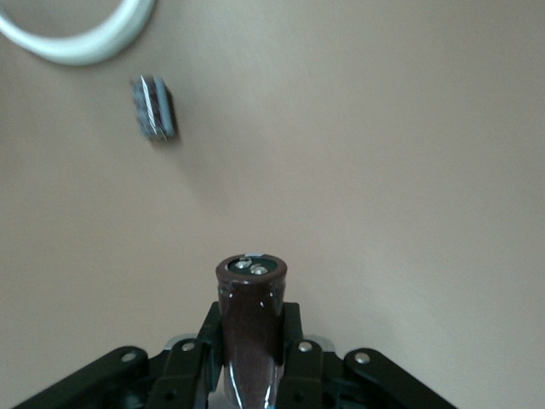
Judging by eye, the spot at column 271, row 84 is 306 mm from the camera.
Judging by eye, the dark brown cylindrical capacitor seen at column 251, row 319 is 128 mm from the camera.
Judging by eye, the spot at column 527, row 100 is 299 mm from the camera.
Judging by eye, the spot at column 163, row 268 is 329 mm from the camera.
Judging by eye, the spot at column 521, row 248 is 314 mm from the camera.
Judging by eye, the spot at column 153, row 216 is 324 mm from the camera.
The range from the camera to the spot at column 51, row 292 is 336 mm.
The spot at column 218, row 245 has a depth from the camera of 324 mm.
